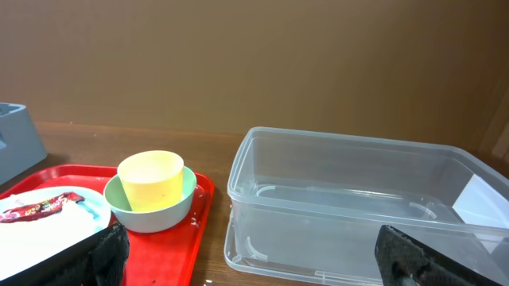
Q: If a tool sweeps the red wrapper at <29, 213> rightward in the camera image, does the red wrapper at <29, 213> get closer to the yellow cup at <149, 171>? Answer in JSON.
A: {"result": "yes"}
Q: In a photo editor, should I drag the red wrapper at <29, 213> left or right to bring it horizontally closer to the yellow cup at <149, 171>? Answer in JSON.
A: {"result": "right"}
